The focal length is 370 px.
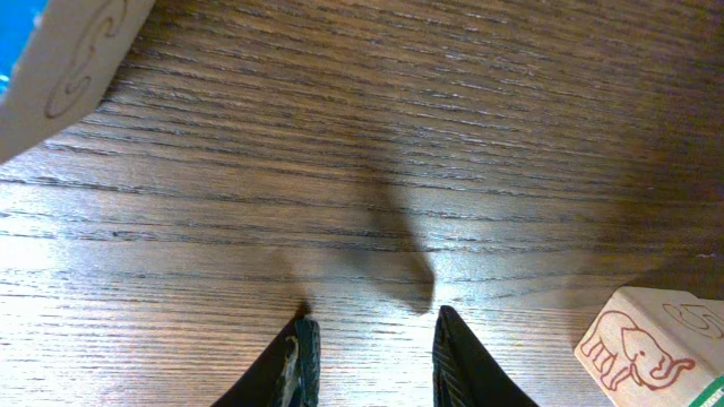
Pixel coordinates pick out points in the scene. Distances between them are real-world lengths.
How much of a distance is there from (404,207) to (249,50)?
45 mm

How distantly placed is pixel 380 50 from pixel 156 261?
2.56 inches

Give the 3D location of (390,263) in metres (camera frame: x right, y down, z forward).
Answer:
(0.007, 0.015, 0.092)

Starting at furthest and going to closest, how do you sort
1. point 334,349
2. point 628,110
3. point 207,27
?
point 334,349, point 628,110, point 207,27

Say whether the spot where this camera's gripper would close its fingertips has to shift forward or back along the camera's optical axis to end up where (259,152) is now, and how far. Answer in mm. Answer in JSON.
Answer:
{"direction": "back", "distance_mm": 23}

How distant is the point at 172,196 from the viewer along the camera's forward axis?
0.074 meters

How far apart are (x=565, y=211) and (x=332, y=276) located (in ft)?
0.202

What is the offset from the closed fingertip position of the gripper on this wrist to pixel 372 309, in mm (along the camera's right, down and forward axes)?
(4, -6, 3)

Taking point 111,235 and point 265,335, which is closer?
point 111,235

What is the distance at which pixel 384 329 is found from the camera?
0.337 ft

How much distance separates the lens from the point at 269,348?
74mm

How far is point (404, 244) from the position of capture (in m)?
0.090

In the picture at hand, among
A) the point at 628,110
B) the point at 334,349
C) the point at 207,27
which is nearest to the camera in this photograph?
the point at 207,27

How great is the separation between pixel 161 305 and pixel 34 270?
2.6cm

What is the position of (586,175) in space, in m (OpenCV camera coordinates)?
(0.055, -0.007, 0.089)

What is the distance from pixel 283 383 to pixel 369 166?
0.150 ft

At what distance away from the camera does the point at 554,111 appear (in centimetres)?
7.9

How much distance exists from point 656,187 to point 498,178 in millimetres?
46

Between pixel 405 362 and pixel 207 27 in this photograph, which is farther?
pixel 405 362

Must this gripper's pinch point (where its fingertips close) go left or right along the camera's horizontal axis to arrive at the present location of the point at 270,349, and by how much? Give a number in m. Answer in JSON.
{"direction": "left", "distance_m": 0.017}

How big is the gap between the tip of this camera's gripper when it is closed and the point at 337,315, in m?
0.007

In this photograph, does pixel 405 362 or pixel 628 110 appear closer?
pixel 628 110

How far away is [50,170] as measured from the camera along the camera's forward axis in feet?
0.221

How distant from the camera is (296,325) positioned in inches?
3.36

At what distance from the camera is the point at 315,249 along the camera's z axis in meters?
0.086

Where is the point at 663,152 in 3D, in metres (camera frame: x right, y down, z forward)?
(0.074, -0.013, 0.090)

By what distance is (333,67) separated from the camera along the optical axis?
0.067 meters
